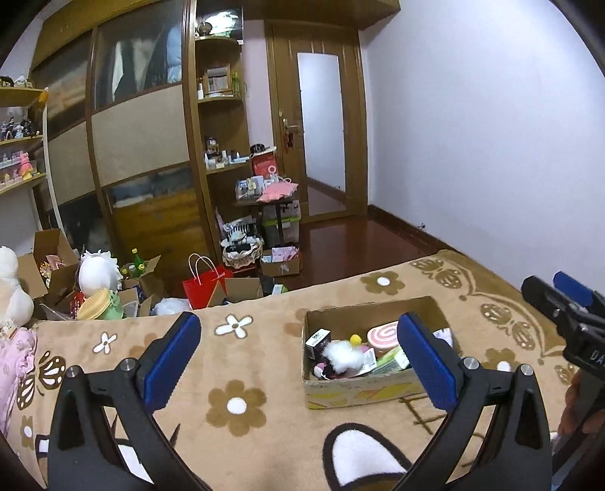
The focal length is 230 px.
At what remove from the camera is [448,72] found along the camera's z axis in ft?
3.231

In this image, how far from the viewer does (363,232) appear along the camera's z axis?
2085 mm

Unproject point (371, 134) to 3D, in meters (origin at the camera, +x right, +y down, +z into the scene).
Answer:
(0.722, -1.127, 2.079)

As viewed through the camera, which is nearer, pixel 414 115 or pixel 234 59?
pixel 234 59

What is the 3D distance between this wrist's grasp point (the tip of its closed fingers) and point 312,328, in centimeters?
31.2

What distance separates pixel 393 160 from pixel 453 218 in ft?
2.631

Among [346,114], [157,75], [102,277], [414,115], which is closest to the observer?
[102,277]

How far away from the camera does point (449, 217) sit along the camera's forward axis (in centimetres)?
143.2

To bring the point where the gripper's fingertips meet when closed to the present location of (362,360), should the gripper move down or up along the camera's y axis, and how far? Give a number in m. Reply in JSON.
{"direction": "down", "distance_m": 0.132}

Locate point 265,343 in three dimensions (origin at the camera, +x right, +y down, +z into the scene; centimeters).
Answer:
(-7.5, 21.0, 47.0)

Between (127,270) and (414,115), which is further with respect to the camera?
(414,115)

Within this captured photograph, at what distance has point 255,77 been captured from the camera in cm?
155.5

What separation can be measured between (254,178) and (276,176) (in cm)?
44.2

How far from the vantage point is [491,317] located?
0.415 metres

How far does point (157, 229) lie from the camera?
4.433 ft

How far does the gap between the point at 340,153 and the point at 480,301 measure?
1.960 m

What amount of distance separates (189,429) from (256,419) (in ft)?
0.418

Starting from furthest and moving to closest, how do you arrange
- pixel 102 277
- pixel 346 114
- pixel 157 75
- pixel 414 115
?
1. pixel 346 114
2. pixel 414 115
3. pixel 157 75
4. pixel 102 277

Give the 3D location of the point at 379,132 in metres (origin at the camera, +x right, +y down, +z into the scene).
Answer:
(0.763, -1.093, 1.942)

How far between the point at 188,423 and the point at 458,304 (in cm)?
65.2

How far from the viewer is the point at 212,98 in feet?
3.499

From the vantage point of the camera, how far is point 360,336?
1.409ft

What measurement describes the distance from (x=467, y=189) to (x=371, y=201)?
124.1 centimetres

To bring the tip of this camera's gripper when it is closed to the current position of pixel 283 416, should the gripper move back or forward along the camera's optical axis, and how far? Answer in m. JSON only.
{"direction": "forward", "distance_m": 0.186}

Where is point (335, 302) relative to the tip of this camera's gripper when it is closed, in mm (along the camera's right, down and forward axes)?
(89, 106, 440)

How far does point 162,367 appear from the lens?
2.60 inches
